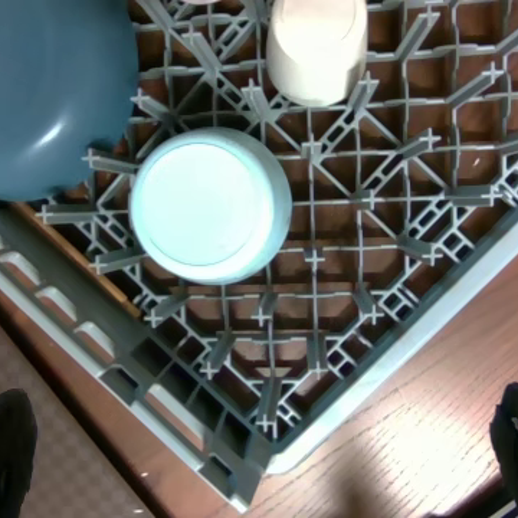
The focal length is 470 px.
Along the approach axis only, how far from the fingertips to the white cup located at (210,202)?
around 22.4 centimeters
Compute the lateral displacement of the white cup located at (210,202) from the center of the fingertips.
3.1 centimeters left
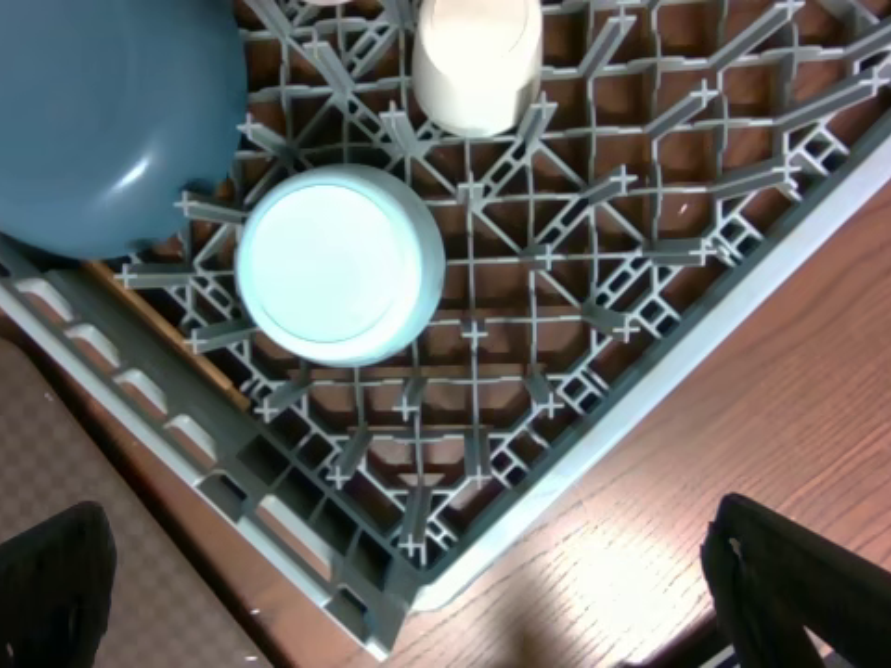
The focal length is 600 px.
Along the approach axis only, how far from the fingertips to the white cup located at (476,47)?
around 23.9 centimeters
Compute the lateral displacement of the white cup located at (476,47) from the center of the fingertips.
3.4 centimeters right
